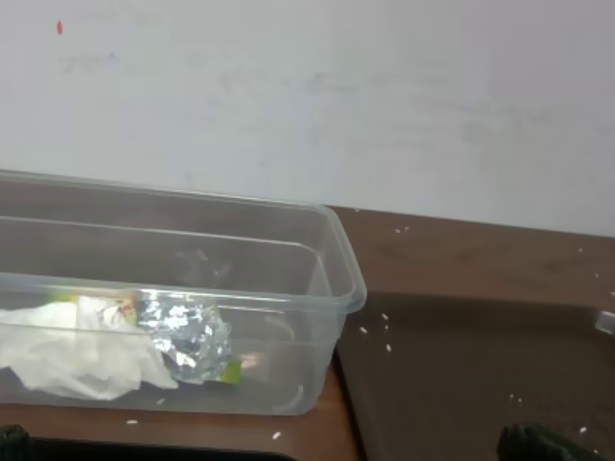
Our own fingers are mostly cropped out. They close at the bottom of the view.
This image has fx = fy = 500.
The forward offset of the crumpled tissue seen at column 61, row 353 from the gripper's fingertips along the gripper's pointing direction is 0.16 m.
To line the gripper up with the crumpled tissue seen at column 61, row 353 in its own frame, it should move 0.12 m left and 0.09 m down.
